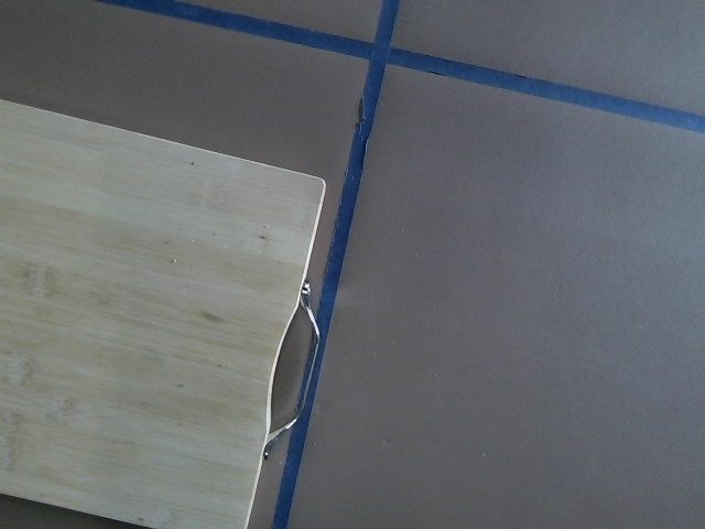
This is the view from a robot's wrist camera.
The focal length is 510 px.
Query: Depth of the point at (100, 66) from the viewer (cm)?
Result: 31.7
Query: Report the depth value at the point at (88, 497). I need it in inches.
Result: 12.7
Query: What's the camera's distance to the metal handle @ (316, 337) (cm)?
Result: 33.0
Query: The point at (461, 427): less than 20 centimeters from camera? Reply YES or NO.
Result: NO.
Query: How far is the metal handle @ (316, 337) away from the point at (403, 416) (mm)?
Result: 77
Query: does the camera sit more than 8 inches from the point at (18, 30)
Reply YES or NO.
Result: YES.
